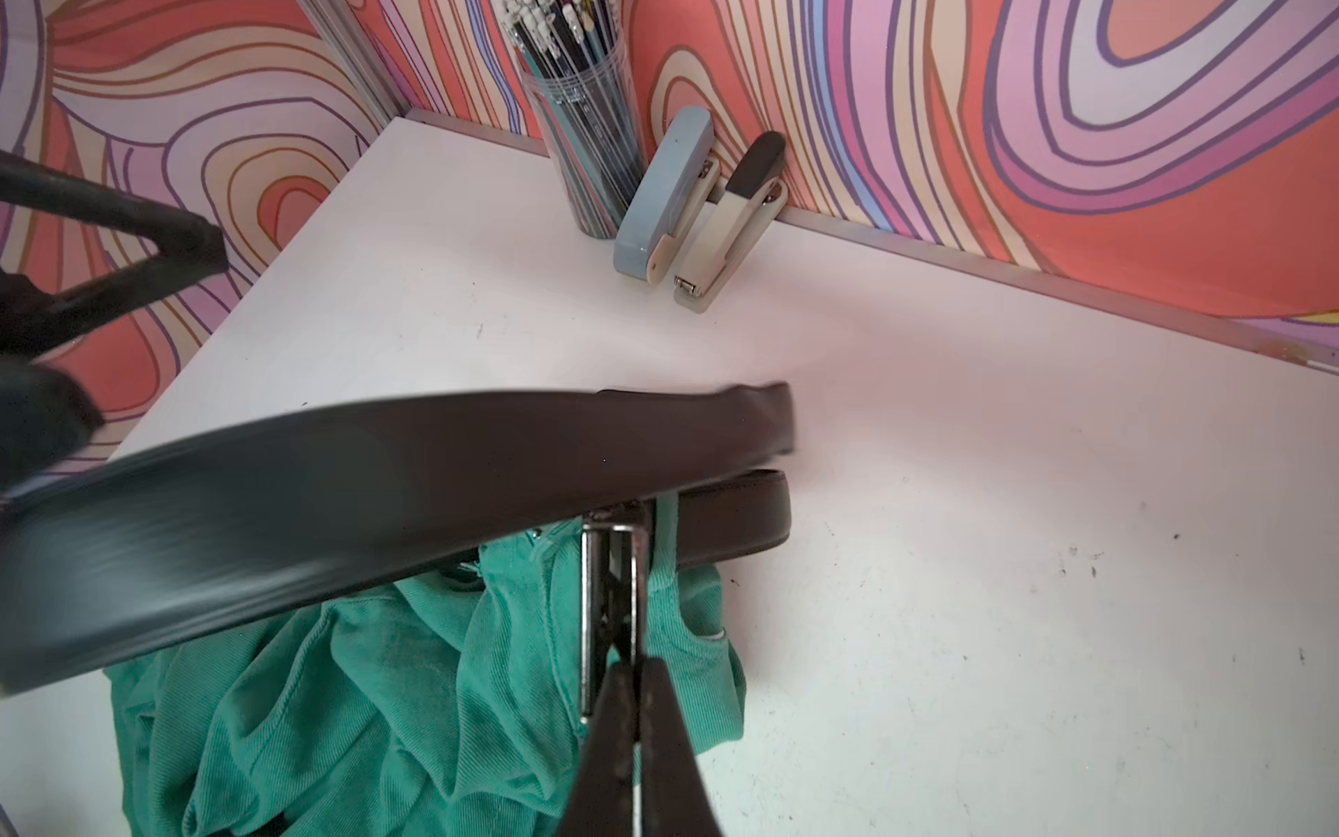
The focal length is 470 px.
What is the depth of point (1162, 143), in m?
0.30
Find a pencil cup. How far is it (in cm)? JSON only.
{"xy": [583, 102], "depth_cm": 36.0}
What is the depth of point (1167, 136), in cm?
29.7
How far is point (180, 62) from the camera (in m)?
0.47
